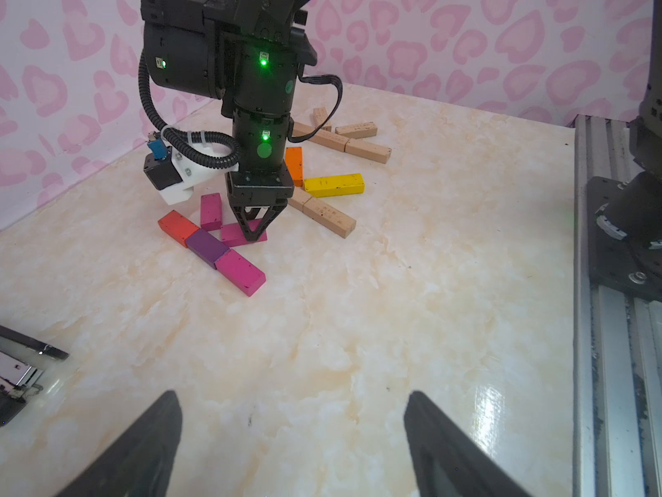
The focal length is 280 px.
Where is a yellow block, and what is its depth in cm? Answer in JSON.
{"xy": [348, 183], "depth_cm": 42.6}
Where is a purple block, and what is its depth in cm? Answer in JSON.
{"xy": [205, 245], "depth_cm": 36.5}
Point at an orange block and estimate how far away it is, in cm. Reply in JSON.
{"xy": [175, 223], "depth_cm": 39.4}
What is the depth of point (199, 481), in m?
0.23
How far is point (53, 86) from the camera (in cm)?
44.5
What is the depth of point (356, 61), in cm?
70.6
